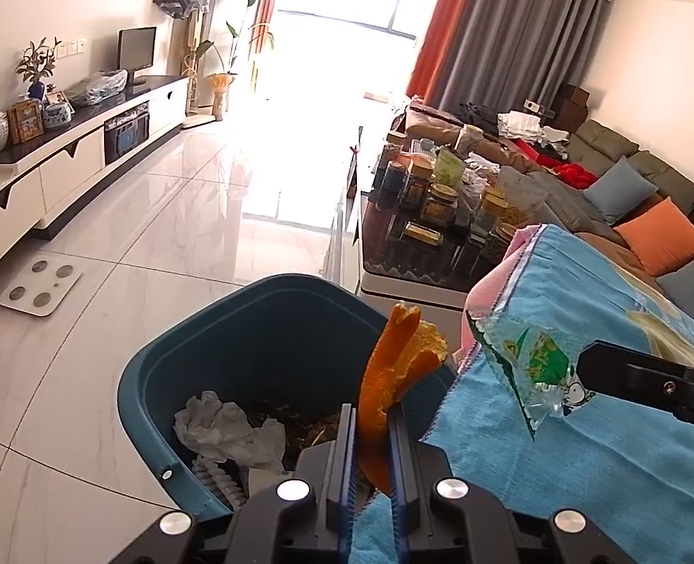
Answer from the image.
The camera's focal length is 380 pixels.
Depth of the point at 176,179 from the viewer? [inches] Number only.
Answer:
72.5
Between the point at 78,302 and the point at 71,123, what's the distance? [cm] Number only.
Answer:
86.6
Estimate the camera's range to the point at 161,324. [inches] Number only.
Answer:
42.3
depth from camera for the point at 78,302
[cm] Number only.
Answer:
103.7
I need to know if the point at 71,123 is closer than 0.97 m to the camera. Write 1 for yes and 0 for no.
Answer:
0
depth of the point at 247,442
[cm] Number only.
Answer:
29.4
